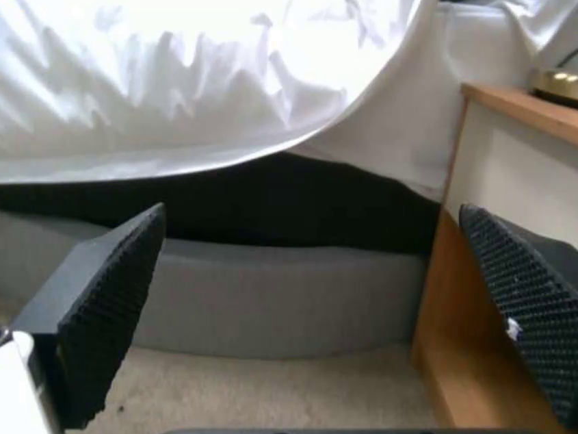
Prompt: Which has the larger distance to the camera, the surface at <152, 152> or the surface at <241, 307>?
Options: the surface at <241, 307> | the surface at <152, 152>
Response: the surface at <241, 307>

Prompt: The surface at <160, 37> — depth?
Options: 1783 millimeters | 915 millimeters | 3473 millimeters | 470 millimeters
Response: 470 millimeters

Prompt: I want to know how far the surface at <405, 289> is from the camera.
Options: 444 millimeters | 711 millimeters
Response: 711 millimeters

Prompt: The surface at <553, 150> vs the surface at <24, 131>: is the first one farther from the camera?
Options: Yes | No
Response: No

